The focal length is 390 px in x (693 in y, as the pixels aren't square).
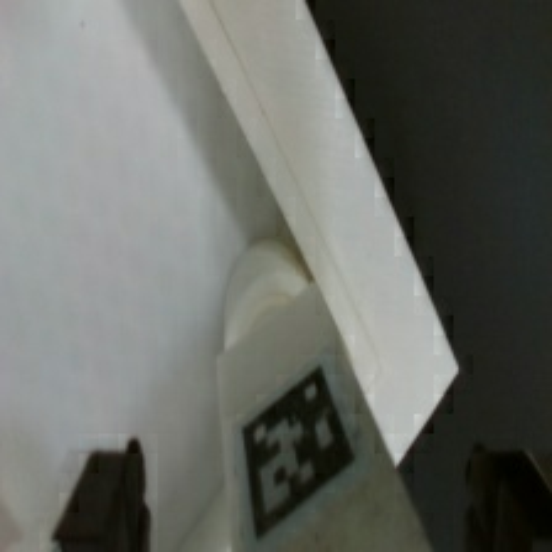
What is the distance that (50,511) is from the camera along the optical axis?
150mm

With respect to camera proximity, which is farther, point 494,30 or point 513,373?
point 513,373

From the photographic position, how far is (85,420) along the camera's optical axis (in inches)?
5.79

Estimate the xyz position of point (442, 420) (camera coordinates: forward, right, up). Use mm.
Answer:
(170, 71, -36)

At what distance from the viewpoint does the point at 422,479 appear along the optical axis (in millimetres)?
173

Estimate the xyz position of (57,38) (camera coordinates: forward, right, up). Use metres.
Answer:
(0.128, -0.073, 0.043)

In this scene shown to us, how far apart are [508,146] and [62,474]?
0.618ft

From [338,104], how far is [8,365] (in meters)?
0.127

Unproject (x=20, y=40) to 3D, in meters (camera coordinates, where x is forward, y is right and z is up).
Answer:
(0.127, -0.085, 0.042)

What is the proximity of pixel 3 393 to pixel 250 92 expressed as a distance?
11.1cm

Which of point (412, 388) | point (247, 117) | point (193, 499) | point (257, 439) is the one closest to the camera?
point (257, 439)

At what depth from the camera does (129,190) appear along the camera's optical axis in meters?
0.138

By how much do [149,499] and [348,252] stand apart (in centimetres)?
9.6

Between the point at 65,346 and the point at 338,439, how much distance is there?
11.1 cm

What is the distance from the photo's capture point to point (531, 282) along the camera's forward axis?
166 mm

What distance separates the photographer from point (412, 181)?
0.501 feet

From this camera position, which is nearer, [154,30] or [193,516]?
[154,30]

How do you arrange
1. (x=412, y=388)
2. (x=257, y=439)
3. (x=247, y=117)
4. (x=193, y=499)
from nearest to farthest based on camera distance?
(x=257, y=439)
(x=247, y=117)
(x=412, y=388)
(x=193, y=499)

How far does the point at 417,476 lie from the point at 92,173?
0.488 feet

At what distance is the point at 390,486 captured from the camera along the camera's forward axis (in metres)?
0.068

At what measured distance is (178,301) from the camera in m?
0.145

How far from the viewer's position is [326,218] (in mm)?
121

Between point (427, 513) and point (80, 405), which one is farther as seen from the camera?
point (427, 513)
